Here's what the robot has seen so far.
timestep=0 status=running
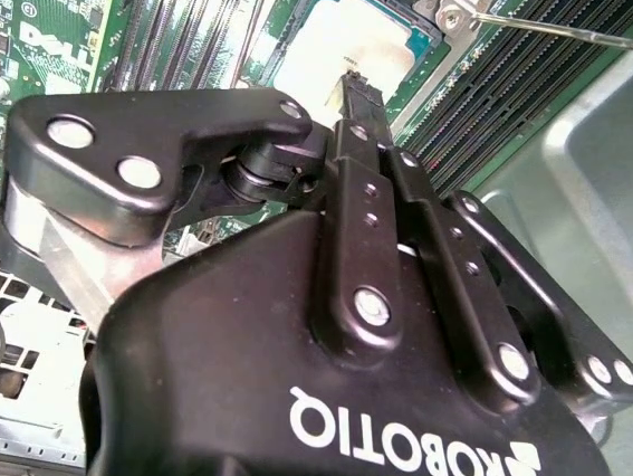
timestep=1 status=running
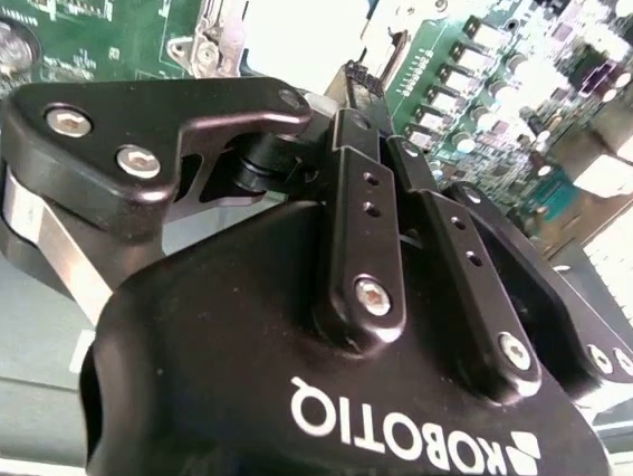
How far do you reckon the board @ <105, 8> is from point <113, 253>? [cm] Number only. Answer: 14.9
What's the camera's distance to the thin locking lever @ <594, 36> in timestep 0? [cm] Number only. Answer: 11.5
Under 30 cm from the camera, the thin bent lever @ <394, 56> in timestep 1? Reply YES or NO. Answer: YES
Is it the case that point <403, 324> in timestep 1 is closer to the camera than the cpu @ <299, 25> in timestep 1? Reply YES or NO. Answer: YES
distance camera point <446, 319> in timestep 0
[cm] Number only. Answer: 7.7
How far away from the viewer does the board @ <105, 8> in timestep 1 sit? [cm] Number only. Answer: 17.3
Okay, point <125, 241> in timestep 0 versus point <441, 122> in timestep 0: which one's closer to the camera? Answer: point <125, 241> in timestep 0
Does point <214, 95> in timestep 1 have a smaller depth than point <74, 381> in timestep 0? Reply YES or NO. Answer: YES
